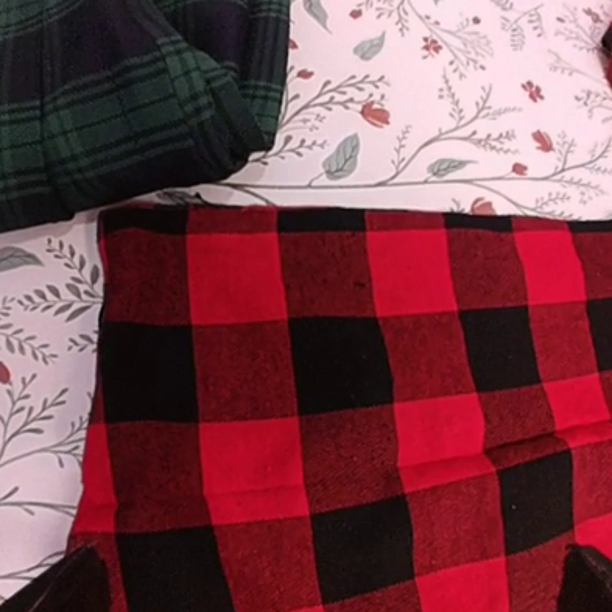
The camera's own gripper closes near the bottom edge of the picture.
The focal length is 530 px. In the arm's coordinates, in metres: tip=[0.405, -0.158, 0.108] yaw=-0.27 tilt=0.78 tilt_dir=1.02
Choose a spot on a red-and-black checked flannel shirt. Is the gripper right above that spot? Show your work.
Red-and-black checked flannel shirt: at (366, 418)
Where the gripper would land: (265, 529)
Error right in the image ~ 0.040 m
Error up in the image ~ 0.043 m
Image right, in the arm's axes = (cos(yaw), sin(yaw)) = (cos(-0.27), sin(-0.27)) = (0.964, -0.267)
Image up, in the arm's axes = (-sin(yaw), cos(yaw)) = (0.267, 0.964)
Move = error right * image right + error up * image up = 0.040 * (0.964, -0.267) + 0.043 * (0.267, 0.964) = (0.050, 0.031) m
New position = tip + move = (0.405, -0.158) + (0.050, 0.031) = (0.455, -0.127) m
Distance to move = sqrt(0.050**2 + 0.031**2) = 0.059 m
Lined up (within 0.02 m)? 0.059 >= 0.02, so no
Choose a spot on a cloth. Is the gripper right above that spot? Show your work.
Cloth: at (31, 86)
Where the gripper would land: (265, 529)
Error right in the image ~ -0.104 m
Error up in the image ~ 0.156 m
Image right, in the arm's axes = (cos(yaw), sin(yaw)) = (cos(-0.27), sin(-0.27)) = (0.964, -0.267)
Image up, in the arm's axes = (-sin(yaw), cos(yaw)) = (0.267, 0.964)
Move = error right * image right + error up * image up = -0.104 * (0.964, -0.267) + 0.156 * (0.267, 0.964) = (-0.059, 0.178) m
New position = tip + move = (0.405, -0.158) + (-0.059, 0.178) = (0.346, 0.020) m
Distance to move = sqrt((-0.059)**2 + 0.178**2) = 0.188 m
Lined up (within 0.02 m)? 0.188 >= 0.02, so no
